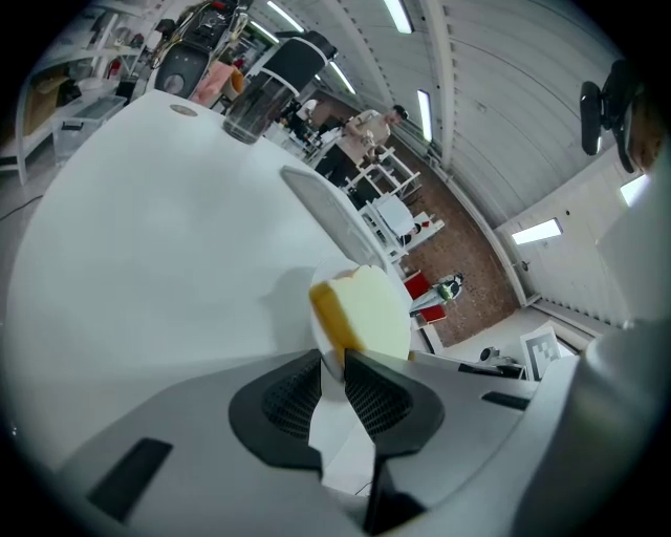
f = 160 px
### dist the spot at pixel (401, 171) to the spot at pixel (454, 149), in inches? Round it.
55 inches.

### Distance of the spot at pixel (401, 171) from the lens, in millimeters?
3466 millimeters.

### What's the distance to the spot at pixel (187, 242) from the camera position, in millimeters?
95 millimeters.

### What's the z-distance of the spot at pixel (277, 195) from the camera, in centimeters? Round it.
24 centimeters.

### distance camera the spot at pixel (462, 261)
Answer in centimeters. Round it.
311 centimeters.

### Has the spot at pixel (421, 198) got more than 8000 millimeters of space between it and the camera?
No.

